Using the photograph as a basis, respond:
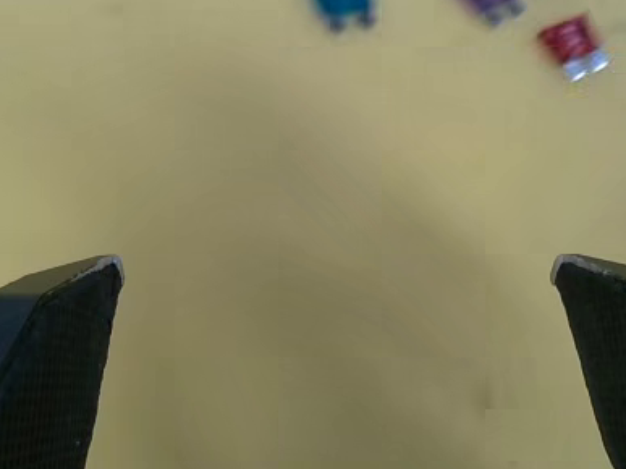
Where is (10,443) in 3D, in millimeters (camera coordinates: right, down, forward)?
(-30, 21, 62)

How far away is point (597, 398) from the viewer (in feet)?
0.30

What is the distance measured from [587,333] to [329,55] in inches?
5.11

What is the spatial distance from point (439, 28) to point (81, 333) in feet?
0.55

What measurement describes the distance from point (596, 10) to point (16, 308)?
0.22 meters

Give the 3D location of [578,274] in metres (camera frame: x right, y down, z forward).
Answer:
(0.040, 0.006, 0.099)

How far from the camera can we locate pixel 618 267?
0.10 metres

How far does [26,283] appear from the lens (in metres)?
0.08

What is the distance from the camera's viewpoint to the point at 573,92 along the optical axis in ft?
0.69

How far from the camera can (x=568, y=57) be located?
0.21m

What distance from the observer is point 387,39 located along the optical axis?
0.674 feet

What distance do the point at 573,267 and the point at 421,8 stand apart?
137 mm

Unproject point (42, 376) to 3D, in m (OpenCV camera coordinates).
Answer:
(-0.030, 0.016, 0.070)

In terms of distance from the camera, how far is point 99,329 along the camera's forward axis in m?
0.09

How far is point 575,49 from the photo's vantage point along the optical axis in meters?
0.22

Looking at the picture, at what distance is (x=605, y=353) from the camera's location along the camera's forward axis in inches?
3.54

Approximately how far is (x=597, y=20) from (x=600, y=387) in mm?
173
